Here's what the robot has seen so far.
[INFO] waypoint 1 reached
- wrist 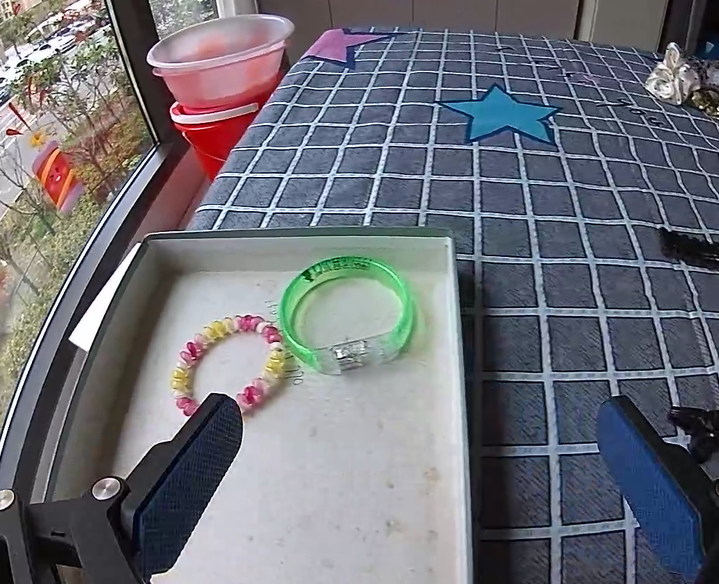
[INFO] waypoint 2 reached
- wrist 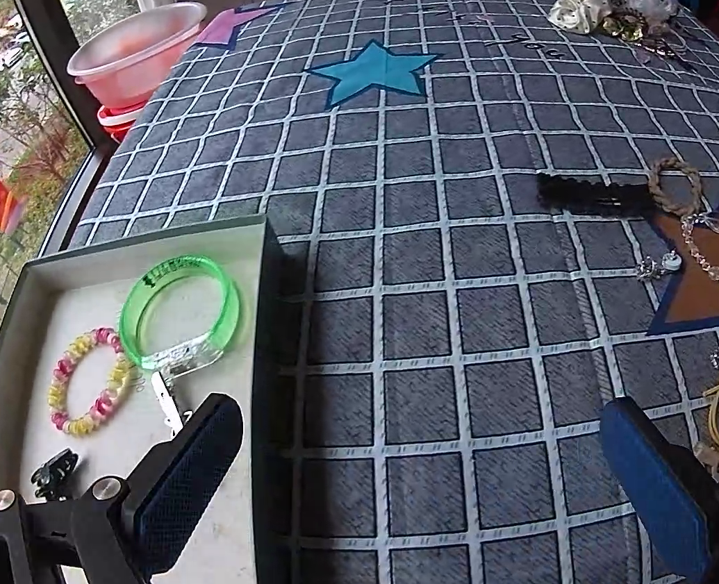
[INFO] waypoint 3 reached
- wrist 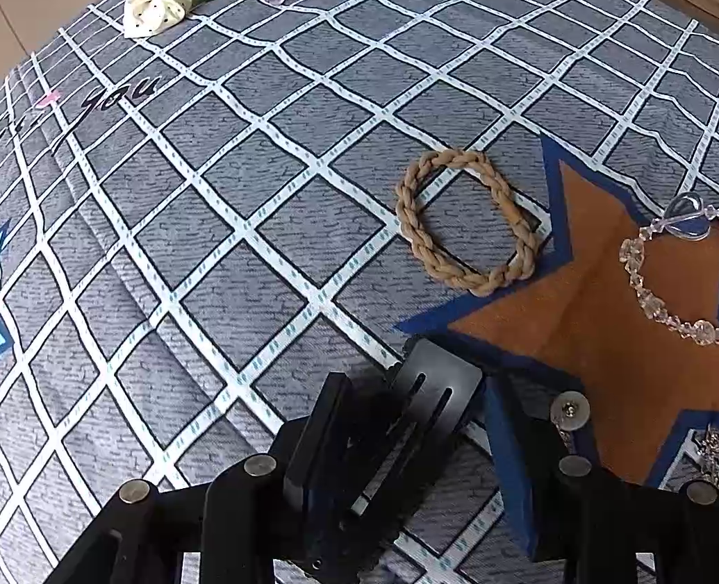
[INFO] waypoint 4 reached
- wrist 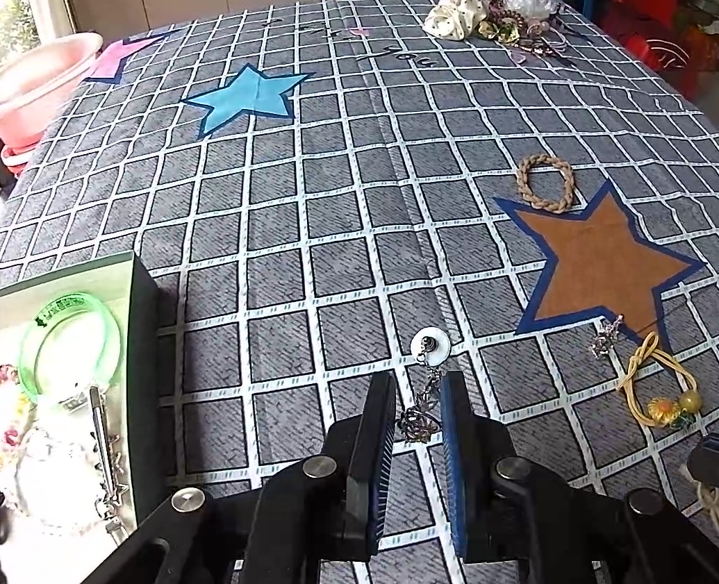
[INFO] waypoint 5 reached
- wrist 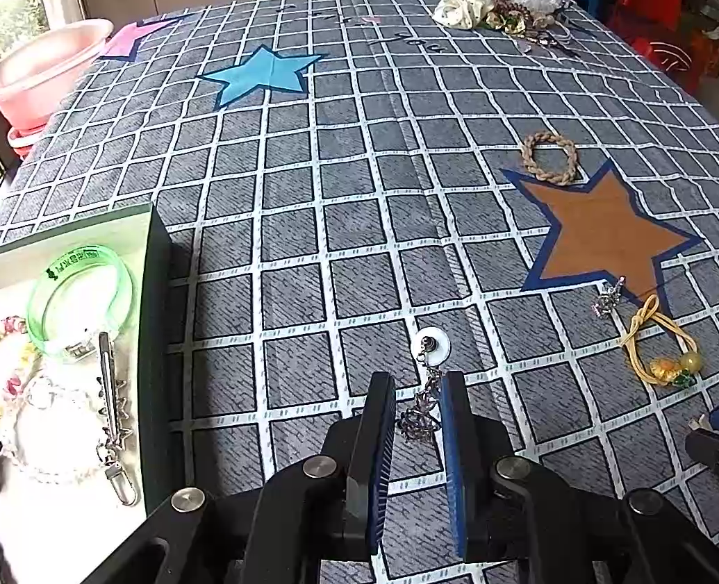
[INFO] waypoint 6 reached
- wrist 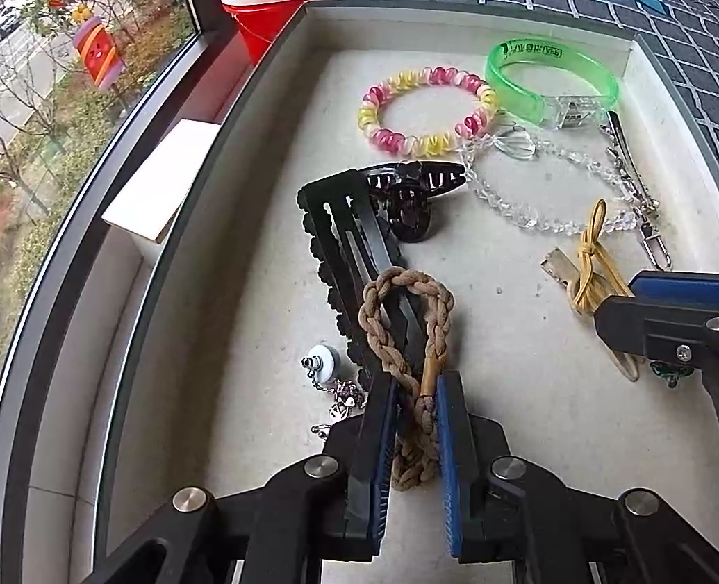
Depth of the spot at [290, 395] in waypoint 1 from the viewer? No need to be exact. 22cm
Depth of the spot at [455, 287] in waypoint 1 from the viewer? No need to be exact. 21cm
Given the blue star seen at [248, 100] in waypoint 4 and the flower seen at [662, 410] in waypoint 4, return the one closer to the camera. the flower
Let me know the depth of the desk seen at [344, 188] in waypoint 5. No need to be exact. 27cm
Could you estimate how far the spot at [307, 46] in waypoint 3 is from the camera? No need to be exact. 20cm
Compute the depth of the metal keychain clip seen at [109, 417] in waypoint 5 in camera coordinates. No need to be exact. 18cm
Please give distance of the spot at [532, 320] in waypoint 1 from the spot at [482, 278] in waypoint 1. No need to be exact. 4cm
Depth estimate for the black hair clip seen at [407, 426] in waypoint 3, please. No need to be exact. 12cm
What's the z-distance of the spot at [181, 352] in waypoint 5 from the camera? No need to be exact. 21cm
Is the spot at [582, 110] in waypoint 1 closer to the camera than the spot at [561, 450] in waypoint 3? no
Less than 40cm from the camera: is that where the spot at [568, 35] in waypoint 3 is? yes
